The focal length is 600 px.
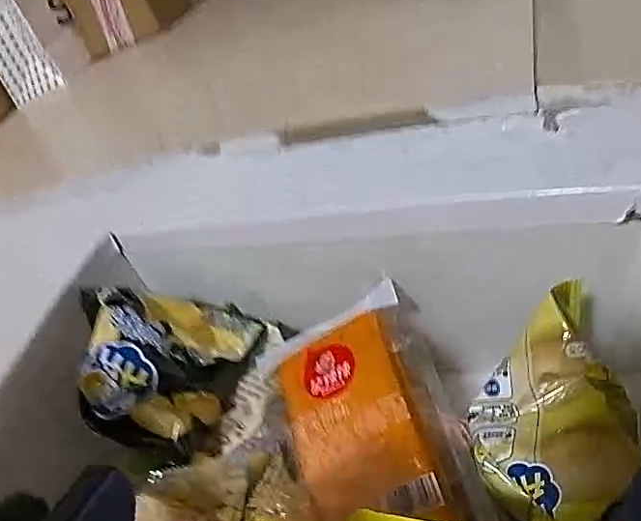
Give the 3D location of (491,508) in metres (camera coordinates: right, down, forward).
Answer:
(0.060, 0.088, 0.193)

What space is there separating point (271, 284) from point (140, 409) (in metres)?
0.092

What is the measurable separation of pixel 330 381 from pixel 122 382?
96 mm

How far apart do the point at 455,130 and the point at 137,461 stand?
22.3 cm

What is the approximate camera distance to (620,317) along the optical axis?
8.92 inches

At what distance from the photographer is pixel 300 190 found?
341 mm

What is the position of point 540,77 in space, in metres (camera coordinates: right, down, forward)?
(0.107, -0.092, 0.271)

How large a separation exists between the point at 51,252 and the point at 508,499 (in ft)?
1.351

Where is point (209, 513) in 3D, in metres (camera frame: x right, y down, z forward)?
(-0.043, 0.093, 0.205)

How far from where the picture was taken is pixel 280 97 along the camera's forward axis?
0.363m

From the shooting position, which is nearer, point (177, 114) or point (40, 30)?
point (177, 114)

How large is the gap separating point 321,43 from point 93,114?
9.16 inches

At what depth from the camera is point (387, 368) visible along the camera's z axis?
23.9 centimetres

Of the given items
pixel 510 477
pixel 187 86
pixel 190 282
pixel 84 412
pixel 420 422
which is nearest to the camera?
pixel 510 477

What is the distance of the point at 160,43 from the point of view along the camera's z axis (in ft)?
2.039

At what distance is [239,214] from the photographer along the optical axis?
1.210 ft

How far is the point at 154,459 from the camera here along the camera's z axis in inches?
10.16

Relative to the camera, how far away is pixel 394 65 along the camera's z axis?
340mm

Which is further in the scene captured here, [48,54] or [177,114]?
[48,54]

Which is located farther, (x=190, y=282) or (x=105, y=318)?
(x=190, y=282)

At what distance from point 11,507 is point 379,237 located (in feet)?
0.596

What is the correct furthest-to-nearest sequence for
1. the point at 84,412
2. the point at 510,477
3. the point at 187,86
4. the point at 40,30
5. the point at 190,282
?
the point at 40,30 → the point at 187,86 → the point at 190,282 → the point at 84,412 → the point at 510,477

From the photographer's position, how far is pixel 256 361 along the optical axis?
29.4 centimetres
